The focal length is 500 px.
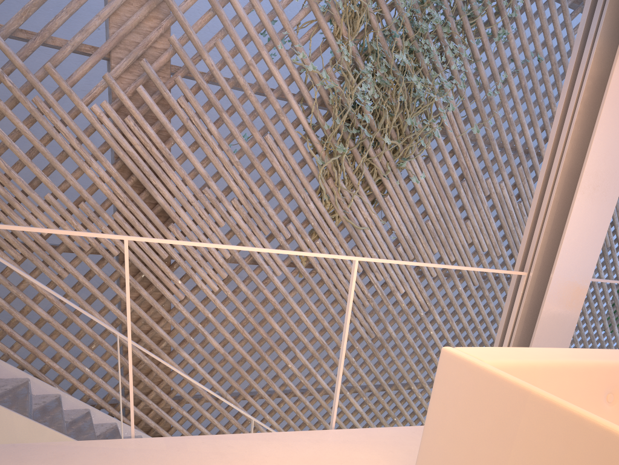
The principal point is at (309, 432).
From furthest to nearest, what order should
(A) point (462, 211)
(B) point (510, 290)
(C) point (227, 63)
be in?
(A) point (462, 211), (C) point (227, 63), (B) point (510, 290)

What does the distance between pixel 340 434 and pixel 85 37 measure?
195 centimetres

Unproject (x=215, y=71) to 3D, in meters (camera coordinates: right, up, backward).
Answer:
(-0.41, 1.58, -2.18)

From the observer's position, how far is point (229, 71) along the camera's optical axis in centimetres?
344

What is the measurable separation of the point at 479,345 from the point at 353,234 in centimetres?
141

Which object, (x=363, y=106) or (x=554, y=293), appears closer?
(x=554, y=293)

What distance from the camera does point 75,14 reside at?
3.06 metres

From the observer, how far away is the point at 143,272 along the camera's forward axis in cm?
239

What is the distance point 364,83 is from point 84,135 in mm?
1327

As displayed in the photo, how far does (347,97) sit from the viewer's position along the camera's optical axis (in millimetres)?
2407

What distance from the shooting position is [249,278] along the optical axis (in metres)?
2.69

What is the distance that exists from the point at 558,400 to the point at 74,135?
3.71m

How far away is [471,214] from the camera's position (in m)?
3.07

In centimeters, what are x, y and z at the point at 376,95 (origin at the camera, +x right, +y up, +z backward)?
(33, 167, -247)

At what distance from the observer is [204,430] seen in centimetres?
288

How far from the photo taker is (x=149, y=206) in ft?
7.75

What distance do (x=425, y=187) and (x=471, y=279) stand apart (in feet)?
2.35

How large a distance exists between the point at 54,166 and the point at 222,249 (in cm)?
78

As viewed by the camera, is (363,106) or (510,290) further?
(363,106)

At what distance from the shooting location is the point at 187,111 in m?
2.19

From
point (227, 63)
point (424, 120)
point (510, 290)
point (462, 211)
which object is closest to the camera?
point (510, 290)

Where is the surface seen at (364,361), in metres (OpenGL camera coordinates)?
(0.35, 0.46, -3.19)
